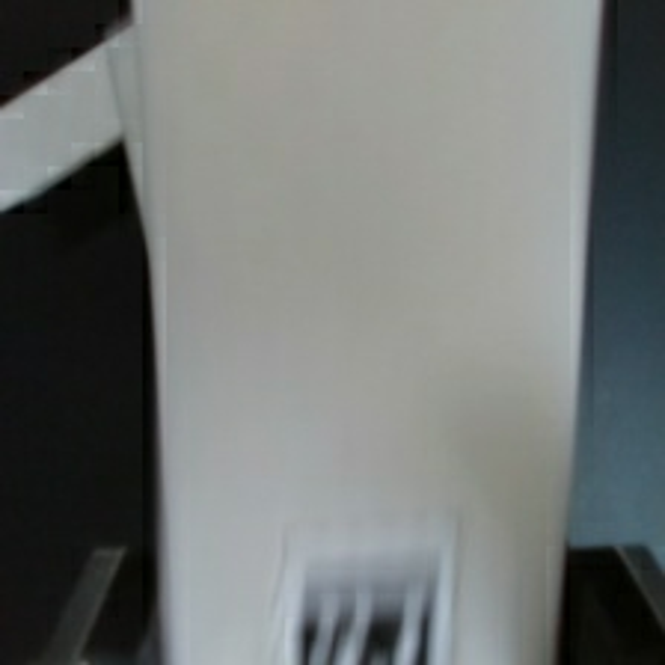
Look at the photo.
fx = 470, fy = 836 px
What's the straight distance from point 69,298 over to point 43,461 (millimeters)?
53 mm

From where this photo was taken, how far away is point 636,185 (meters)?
0.234 m

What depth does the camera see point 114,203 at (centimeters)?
22.3 cm

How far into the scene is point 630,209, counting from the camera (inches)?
9.3 in

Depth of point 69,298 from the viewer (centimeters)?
22.9 cm

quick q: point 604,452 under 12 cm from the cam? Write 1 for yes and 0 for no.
0

